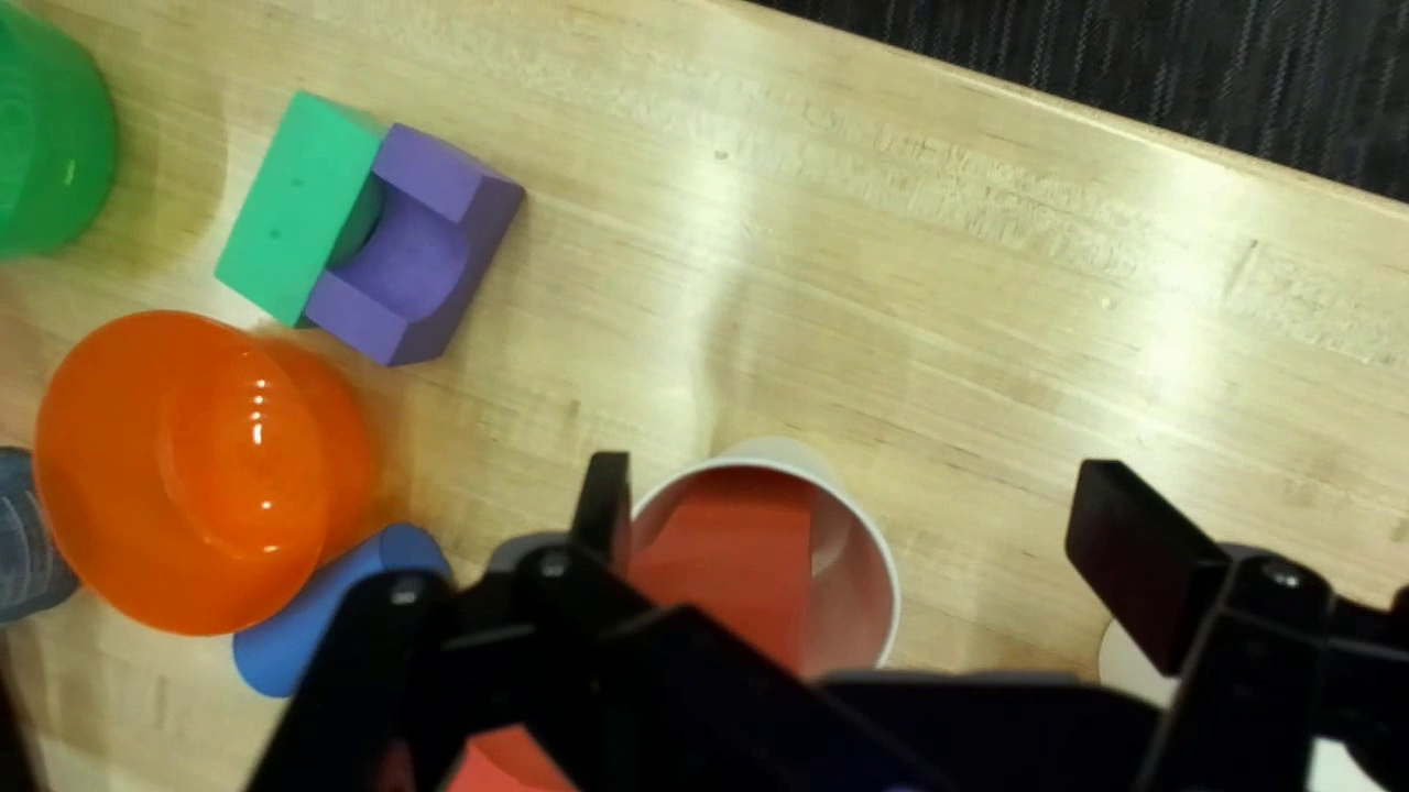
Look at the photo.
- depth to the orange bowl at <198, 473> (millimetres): 337
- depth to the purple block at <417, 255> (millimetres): 294
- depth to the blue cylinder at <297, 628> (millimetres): 297
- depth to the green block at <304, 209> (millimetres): 281
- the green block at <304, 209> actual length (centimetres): 7.8
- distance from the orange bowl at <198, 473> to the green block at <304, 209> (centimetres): 13.3
